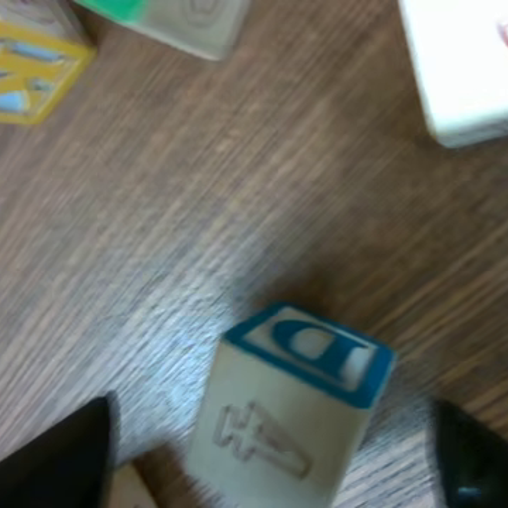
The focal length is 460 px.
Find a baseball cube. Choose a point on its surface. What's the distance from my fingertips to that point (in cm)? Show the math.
Where the fingertips would meet: at (272, 420), depth ≈ 9.5 cm
Baseball cube: at (298, 376), depth ≈ 7.9 cm
Ahead = object depth - fingertip depth = 7.9 - 9.5 = -1.6 cm
Right of the fingertips ≈ 0.4 cm
Down from the fingertips ≈ -1.3 cm
Total distance = sqrt(ahead^2 + right^2 + down^2) = sqrt((-1.6)^2 + 0.4^2 + (-1.3)^2) = 2.1 cm
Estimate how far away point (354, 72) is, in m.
0.098
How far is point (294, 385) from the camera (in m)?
0.079
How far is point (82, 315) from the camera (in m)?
0.141
